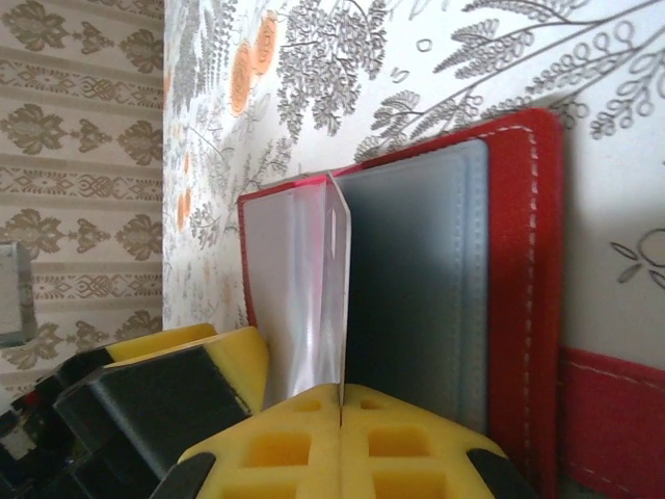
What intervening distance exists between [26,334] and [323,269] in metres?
0.12

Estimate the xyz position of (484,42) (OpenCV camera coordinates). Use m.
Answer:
(0.031, -0.043, 0.084)

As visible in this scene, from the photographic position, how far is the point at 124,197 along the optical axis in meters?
0.59

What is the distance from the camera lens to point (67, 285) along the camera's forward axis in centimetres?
54.7

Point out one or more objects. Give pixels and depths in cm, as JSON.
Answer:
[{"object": "card holder", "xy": [525, 260], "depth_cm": 7.3}]

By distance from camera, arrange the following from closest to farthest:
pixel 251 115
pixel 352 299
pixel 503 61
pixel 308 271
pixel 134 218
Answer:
pixel 503 61 < pixel 352 299 < pixel 308 271 < pixel 251 115 < pixel 134 218

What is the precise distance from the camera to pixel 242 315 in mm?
230

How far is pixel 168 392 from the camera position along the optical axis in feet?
0.45

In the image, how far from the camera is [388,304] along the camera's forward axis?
0.11 meters

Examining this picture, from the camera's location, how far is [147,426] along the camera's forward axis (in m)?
0.13

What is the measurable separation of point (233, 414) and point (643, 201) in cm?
13.7

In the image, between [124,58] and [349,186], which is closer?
[349,186]

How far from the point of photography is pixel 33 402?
0.575 feet

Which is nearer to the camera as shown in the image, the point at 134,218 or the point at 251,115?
the point at 251,115

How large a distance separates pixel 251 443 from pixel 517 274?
55 millimetres

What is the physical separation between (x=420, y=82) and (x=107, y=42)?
657mm

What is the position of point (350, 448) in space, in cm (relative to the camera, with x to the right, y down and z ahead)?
(0.2, 3.1, 6.4)

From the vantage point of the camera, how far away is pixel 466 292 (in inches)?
3.35
